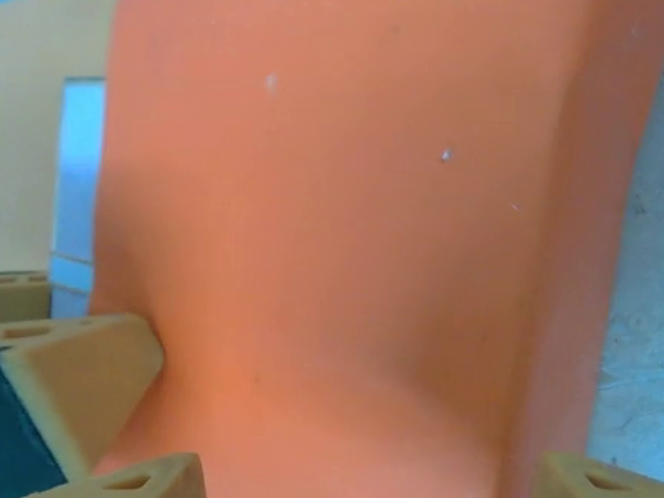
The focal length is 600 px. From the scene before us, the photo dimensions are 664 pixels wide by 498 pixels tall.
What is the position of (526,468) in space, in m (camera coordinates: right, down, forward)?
(0.041, 0.046, 0.121)

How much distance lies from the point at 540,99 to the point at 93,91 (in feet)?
0.400

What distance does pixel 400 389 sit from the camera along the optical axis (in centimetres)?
11.9

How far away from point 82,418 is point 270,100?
0.081 metres

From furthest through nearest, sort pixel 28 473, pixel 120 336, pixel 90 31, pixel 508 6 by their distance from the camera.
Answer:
pixel 90 31
pixel 120 336
pixel 28 473
pixel 508 6

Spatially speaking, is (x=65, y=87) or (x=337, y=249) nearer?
(x=337, y=249)

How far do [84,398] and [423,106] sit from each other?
0.316ft

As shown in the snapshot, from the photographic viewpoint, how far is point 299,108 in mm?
127

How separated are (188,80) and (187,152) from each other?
1.7cm

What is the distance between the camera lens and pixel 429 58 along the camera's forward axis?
112 millimetres

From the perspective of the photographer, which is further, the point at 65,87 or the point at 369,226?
the point at 65,87

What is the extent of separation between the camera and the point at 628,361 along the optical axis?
14.9 centimetres

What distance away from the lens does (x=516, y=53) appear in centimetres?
10.7

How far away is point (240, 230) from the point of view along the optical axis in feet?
0.451

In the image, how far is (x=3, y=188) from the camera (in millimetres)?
349

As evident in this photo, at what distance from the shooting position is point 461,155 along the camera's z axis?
0.111 metres

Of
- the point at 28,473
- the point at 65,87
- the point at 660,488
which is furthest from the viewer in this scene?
the point at 65,87

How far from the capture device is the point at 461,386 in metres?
0.114

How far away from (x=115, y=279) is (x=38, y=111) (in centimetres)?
20.3

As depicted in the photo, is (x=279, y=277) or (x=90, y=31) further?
(x=90, y=31)

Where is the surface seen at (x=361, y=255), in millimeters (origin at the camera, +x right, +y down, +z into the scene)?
(6, 1, 121)

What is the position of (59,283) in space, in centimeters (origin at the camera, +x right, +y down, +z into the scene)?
(-8.1, 1.1, 18.2)
